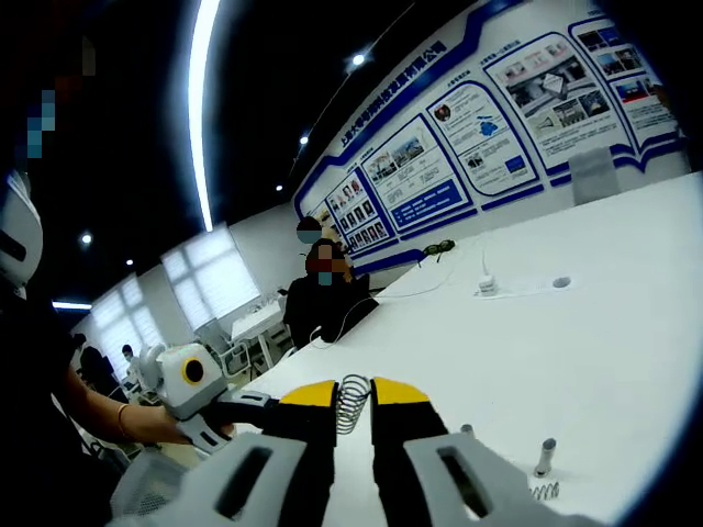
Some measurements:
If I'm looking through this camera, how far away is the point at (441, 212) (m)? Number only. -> 2.37
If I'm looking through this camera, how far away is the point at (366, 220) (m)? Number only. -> 3.37
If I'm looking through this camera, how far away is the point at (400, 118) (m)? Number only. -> 2.07
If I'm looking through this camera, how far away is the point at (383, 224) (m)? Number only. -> 3.16
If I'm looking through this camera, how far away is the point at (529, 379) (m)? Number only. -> 0.20
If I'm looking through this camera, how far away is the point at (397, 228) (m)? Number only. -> 3.01
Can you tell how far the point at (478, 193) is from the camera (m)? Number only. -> 1.92
